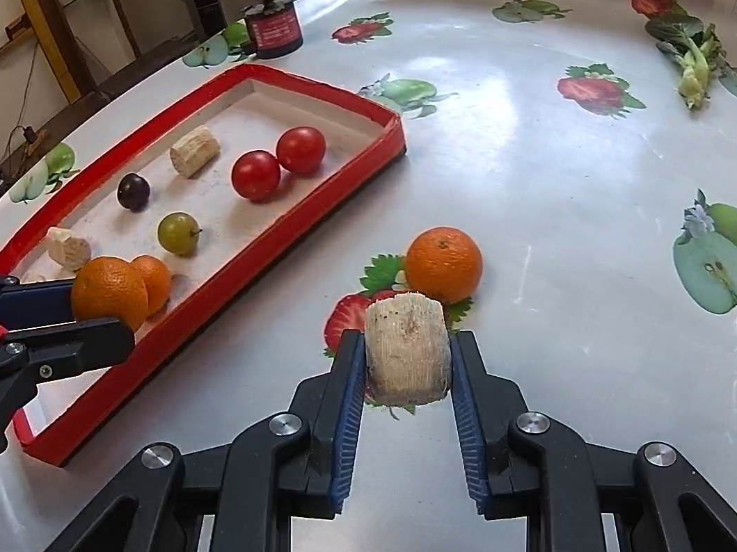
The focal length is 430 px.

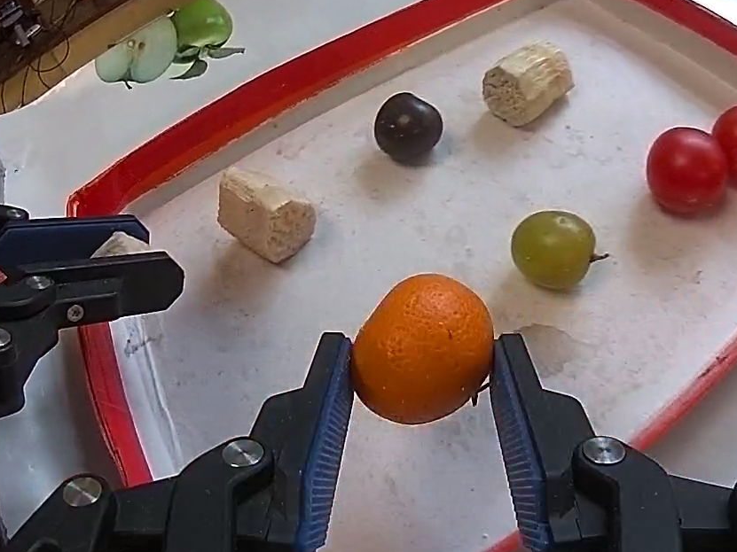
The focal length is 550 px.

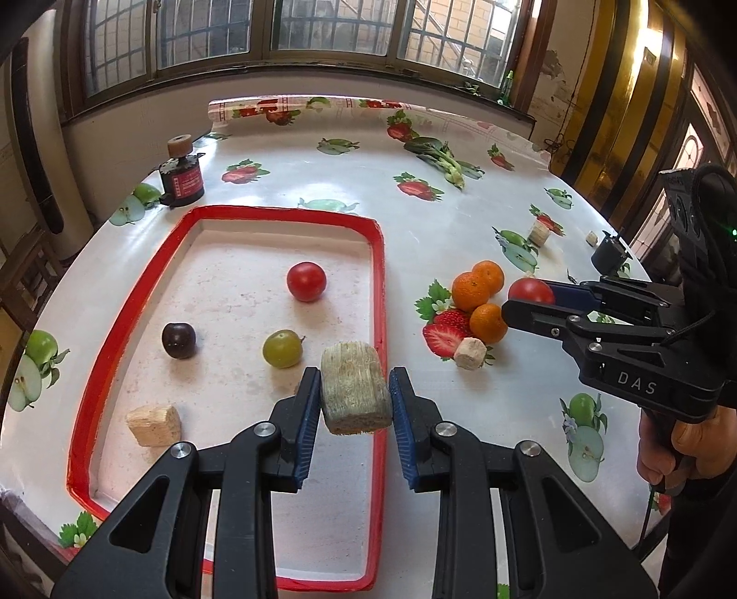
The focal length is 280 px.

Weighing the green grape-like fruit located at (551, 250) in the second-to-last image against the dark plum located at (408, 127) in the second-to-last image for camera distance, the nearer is the green grape-like fruit.
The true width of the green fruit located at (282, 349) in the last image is 3 cm.
